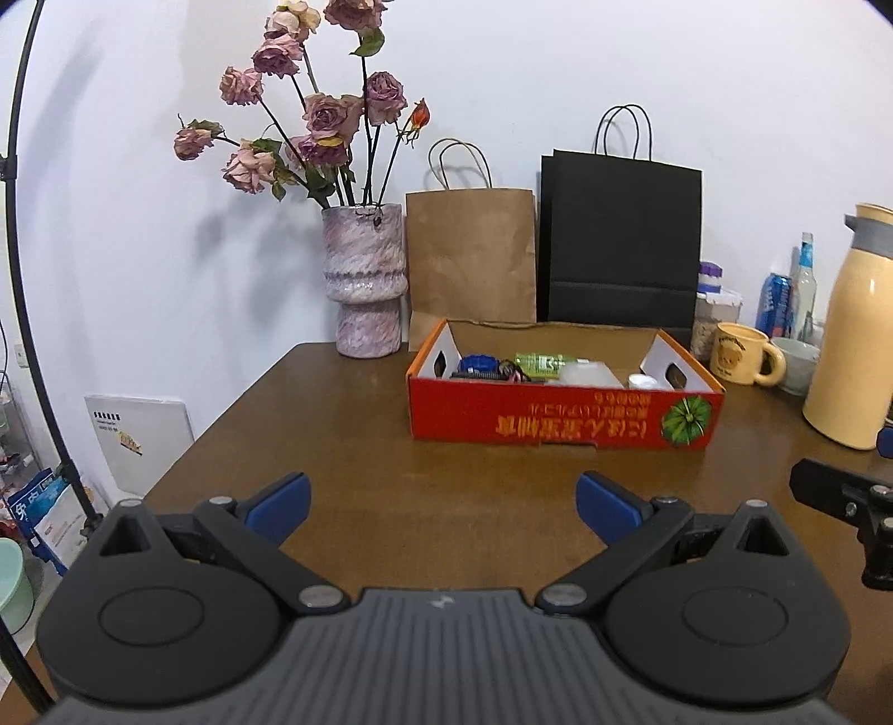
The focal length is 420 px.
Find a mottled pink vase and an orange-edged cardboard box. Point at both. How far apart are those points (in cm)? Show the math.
Mottled pink vase: pixel (364, 267), depth ~ 58.8 cm
Orange-edged cardboard box: pixel (473, 411), depth ~ 40.4 cm
Gap across the image ~ 24.0 cm
Depth gap = 58.8 - 40.4 = 18.4 cm
Total distance = sqrt(gap across the image**2 + depth gap**2) = sqrt(24.0**2 + 18.4**2) = 30.2 cm
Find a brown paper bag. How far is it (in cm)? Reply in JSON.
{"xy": [469, 240], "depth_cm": 62.8}
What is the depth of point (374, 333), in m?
0.644
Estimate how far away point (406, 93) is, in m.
0.593
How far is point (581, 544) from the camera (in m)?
0.281
